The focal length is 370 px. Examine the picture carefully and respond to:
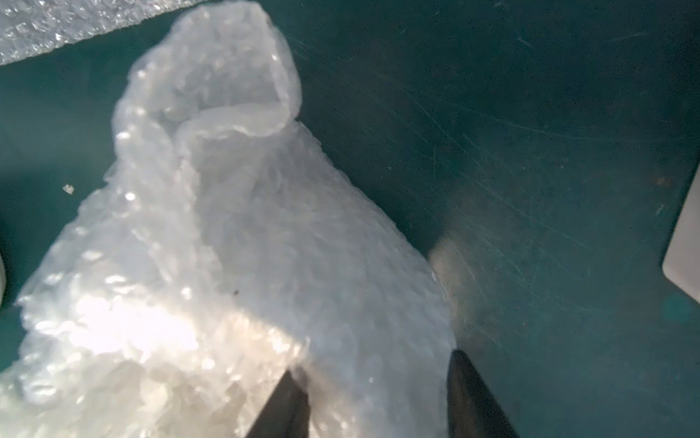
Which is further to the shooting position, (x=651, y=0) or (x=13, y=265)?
(x=13, y=265)

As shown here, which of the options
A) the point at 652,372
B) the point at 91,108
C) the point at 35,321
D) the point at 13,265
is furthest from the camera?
the point at 13,265

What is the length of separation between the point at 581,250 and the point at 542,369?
2.32 inches

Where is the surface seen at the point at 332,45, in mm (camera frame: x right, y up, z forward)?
(-7, 70, 152)

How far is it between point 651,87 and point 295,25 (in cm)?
14.4

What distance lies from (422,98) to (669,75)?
0.303 ft

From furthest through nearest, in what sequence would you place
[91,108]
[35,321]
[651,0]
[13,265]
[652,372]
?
[13,265], [91,108], [652,372], [651,0], [35,321]

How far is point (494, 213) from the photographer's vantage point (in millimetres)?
160

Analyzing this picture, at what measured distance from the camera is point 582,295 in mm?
162

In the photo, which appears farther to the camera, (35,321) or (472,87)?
(472,87)

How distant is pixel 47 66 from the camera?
0.188 metres

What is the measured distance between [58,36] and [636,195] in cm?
27.3

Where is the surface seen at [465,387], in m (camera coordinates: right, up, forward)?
(0.027, -0.036, 0.088)

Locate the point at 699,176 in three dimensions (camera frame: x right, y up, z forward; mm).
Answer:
(135, 15, 133)

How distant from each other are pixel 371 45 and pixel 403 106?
0.027 m

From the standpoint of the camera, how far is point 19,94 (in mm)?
198

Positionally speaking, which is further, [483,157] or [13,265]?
[13,265]

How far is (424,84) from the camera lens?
0.149 meters

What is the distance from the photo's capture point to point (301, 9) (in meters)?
0.151

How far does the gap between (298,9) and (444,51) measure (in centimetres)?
6.4

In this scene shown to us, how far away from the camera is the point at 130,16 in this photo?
16.7 centimetres

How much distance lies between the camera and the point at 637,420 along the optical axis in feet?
0.572

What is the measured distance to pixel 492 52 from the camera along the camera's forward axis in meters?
0.139
